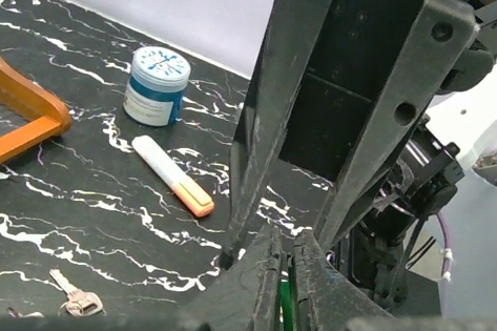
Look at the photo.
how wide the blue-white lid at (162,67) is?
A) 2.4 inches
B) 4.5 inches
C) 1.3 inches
A
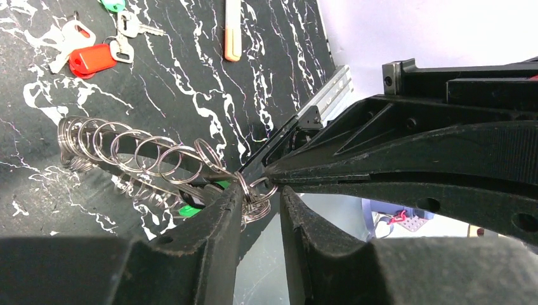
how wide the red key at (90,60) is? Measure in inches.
0.9 inches.
